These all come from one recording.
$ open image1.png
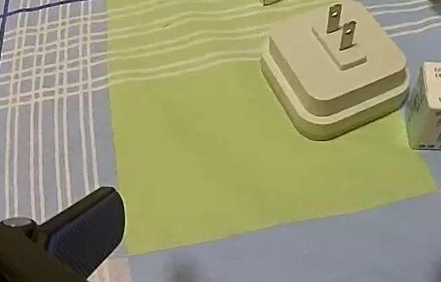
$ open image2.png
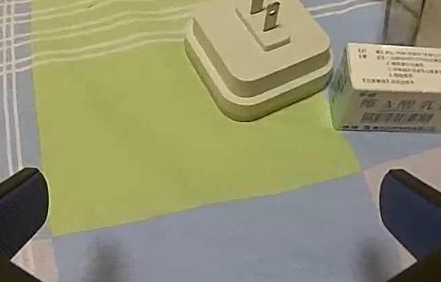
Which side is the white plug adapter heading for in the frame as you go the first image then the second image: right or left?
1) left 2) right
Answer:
1
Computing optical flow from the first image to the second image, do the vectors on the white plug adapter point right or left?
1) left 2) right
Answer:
1
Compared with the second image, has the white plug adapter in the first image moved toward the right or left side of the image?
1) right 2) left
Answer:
1
